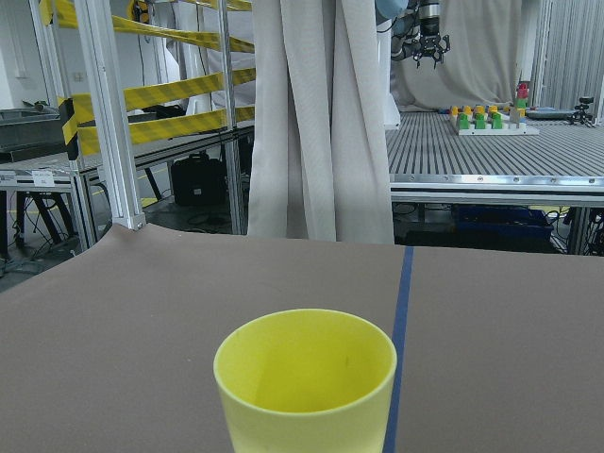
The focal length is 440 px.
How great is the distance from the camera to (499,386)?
29.7 cm

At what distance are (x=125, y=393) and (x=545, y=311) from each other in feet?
1.15

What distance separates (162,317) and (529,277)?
364mm

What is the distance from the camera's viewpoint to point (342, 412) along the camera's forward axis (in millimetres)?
153

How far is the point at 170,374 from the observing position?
1.050 ft

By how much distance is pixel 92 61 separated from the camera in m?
0.54

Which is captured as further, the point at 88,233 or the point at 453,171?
the point at 88,233

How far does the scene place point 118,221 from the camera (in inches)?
24.29

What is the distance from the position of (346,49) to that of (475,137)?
966mm

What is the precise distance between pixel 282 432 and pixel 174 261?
398mm

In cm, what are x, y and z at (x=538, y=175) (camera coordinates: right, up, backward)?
(56.4, 12.9, -104.9)

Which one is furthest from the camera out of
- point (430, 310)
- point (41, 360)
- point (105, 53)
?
point (105, 53)

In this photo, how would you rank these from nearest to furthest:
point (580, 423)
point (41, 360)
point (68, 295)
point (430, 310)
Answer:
point (580, 423)
point (41, 360)
point (430, 310)
point (68, 295)

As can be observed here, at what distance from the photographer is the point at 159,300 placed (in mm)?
430

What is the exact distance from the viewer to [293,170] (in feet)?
3.63

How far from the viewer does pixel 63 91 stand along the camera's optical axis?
4.295 ft

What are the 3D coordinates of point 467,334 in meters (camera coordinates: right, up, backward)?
(0.134, -0.086, -0.357)

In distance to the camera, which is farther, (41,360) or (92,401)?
(41,360)

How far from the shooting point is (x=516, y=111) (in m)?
1.81

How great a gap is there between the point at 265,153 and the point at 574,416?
90.4 cm

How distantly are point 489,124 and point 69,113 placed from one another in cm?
156.8

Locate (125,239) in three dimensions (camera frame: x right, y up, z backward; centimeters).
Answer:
(-24.1, -1.4, -59.7)
